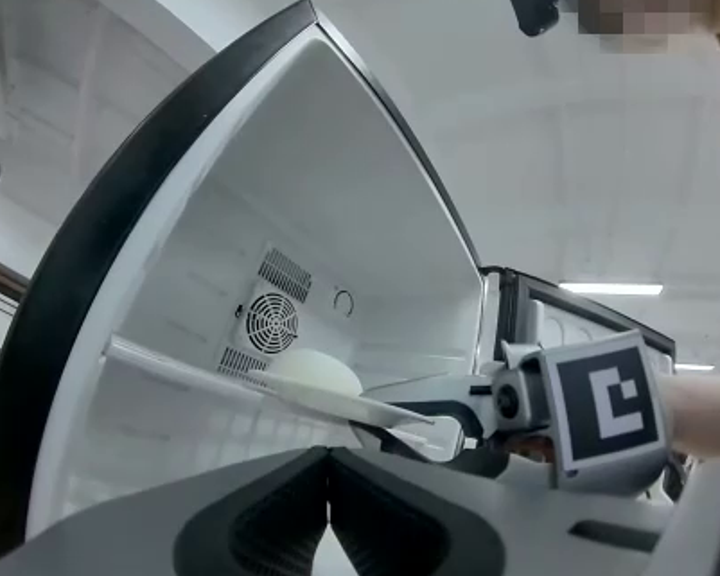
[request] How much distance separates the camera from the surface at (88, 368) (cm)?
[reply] 5.9 cm
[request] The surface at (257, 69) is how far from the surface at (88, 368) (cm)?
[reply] 15.6 cm
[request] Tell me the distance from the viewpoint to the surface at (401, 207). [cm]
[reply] 29.7 cm
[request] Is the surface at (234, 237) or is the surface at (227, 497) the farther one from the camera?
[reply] The surface at (234, 237)
